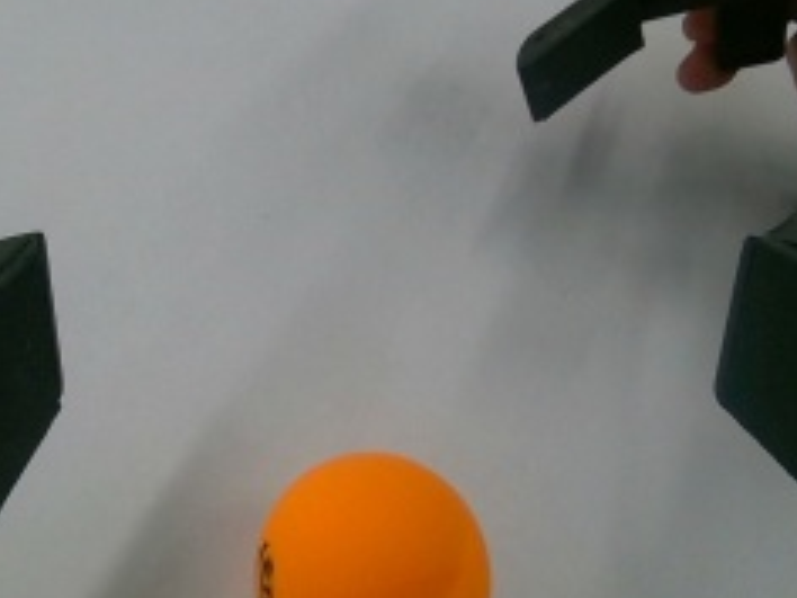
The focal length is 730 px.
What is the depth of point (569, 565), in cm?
15.5
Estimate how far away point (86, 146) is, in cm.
20.5
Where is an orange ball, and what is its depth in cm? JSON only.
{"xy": [373, 562], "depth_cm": 11.0}
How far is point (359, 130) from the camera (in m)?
0.235
